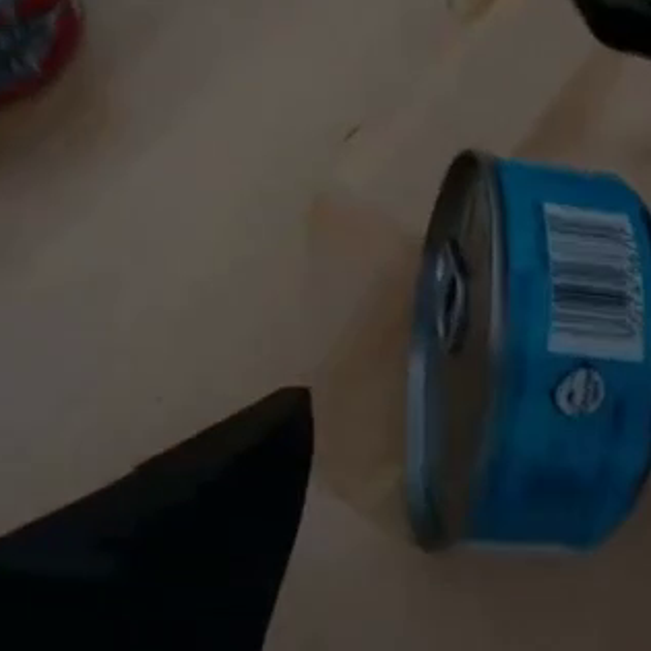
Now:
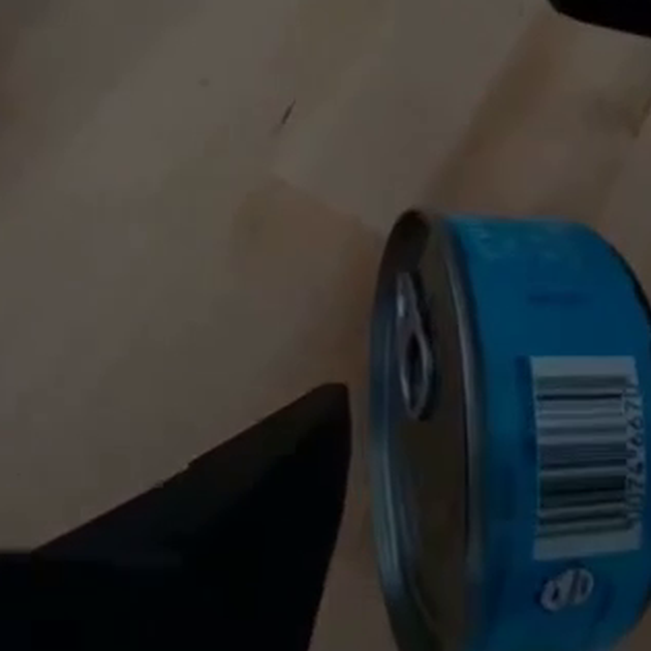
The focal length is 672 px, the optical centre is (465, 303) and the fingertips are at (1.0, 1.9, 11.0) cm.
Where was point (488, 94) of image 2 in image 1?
[537, 126]
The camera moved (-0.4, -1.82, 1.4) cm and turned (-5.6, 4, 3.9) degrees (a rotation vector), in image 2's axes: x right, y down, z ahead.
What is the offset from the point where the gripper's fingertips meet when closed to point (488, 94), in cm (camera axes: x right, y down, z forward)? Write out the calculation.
Same point in image 1: (537, 126)
Lens distortion: small
With the camera's turn undone = (537, 126) rotated by (5.6, -4, -3.9) degrees = (477, 52)
Shift in y = 52 − 94 = -42 px
Pixels from centre = 52 − 303 = -251 px
Depth = (focal length × move down − pixels from centre × move ahead) / shift = (672 × (-1.82) − (-251) × 1.4) / (-42) = (-1223.04 − (-351.4)) / (-42) = -871.64 / (-42) = 20.8 cm
Right of the camera = (x − centre x) × depth / focal length = (488 − 465) × 20.8 / 672 = 0.7 cm
Down from the camera = (y − centre y) × depth / focal length = (94 − 303) × 20.8 / 672 = -6.5 cm
Offset = (right, down, depth) − fingertips = (0.7, -6.5, 20.8) − (1.0, 1.9, 11.0) = (-0.3, -8.4, 9.8) cm
Between the fingers? no
